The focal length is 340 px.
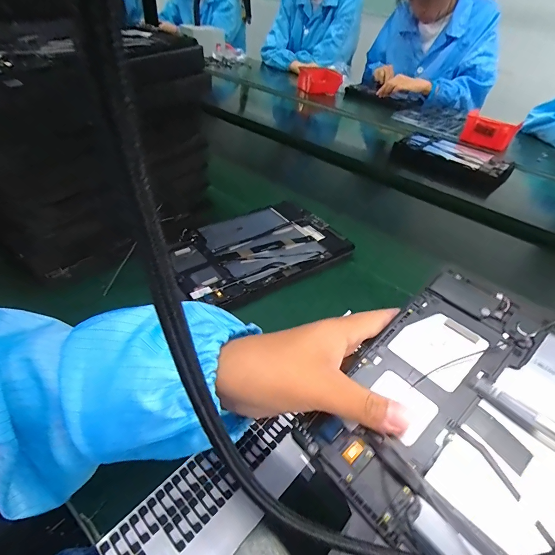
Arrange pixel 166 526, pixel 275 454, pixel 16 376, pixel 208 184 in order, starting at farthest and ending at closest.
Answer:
pixel 208 184, pixel 275 454, pixel 166 526, pixel 16 376

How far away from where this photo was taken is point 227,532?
23.6 cm

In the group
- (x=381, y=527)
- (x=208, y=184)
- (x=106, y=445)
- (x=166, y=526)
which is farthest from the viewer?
(x=208, y=184)

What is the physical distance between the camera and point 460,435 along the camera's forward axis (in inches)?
6.67

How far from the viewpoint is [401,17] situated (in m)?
1.178

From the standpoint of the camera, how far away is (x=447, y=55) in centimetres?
118.0

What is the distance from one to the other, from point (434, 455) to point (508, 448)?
1.38 inches

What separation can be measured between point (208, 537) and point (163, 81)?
411 mm

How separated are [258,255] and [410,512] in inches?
13.14

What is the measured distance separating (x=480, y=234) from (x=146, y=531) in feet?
4.721

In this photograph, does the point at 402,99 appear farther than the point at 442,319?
Yes

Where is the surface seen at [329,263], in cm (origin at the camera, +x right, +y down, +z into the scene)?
(6.9, -1.9, 45.3)

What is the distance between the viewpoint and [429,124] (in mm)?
1034

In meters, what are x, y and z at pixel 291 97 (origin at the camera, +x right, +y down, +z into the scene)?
(0.062, -0.793, 1.492)

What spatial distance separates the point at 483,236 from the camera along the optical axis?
4.317ft

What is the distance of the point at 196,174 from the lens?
0.483 metres

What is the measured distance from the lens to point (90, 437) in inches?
6.86

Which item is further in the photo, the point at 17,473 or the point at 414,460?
the point at 17,473

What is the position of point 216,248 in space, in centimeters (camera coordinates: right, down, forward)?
(-8.1, -3.9, 45.0)

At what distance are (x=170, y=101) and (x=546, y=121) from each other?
3.639 ft

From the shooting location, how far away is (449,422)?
17.4cm

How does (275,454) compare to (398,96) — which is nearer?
(275,454)

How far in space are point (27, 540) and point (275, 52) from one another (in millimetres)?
1697
